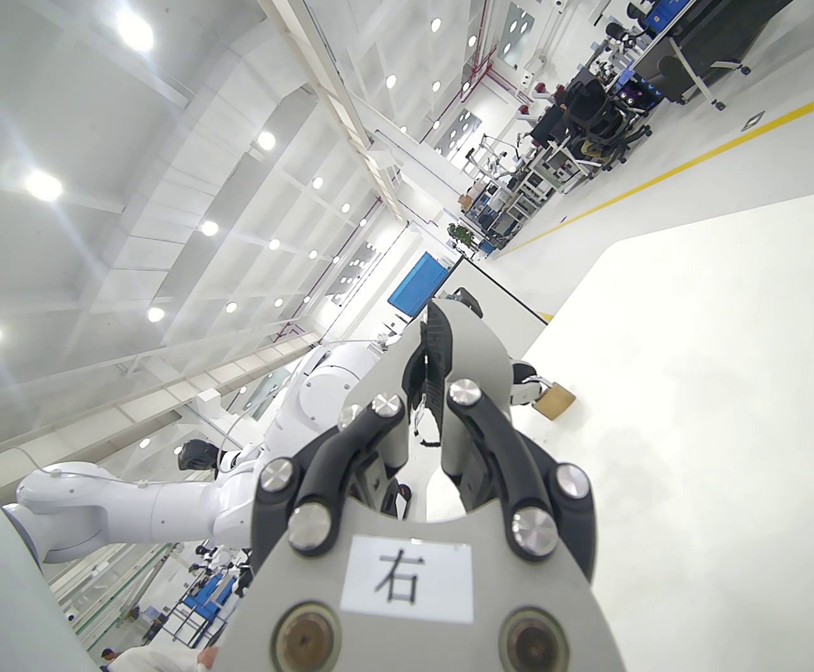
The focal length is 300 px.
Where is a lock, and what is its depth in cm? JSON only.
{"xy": [555, 401], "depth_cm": 36.6}
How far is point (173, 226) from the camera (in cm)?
363.2
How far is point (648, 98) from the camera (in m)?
3.69
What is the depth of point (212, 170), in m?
3.62
